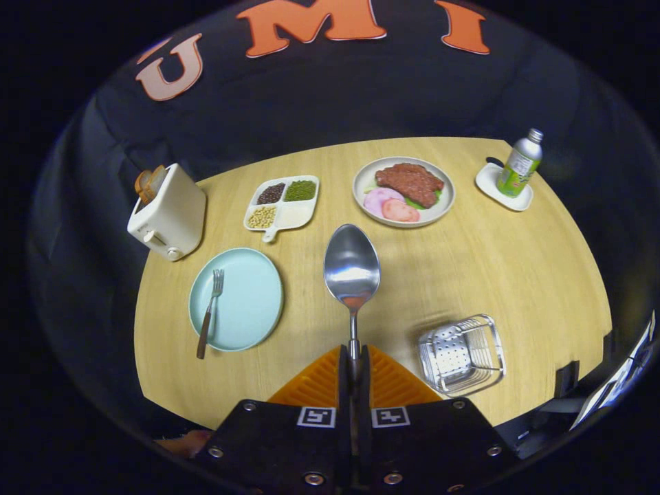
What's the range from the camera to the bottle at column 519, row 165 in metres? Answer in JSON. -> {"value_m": 0.278}
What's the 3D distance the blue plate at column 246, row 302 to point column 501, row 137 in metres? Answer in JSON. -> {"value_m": 0.921}
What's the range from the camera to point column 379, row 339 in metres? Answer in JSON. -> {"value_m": 0.287}
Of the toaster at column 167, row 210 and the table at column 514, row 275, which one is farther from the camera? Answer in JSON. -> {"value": "toaster"}
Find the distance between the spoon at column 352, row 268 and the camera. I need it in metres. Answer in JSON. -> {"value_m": 0.161}
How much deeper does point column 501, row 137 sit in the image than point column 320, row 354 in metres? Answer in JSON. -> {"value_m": 0.218}
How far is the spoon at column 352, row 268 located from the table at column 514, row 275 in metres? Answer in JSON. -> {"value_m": 0.311}
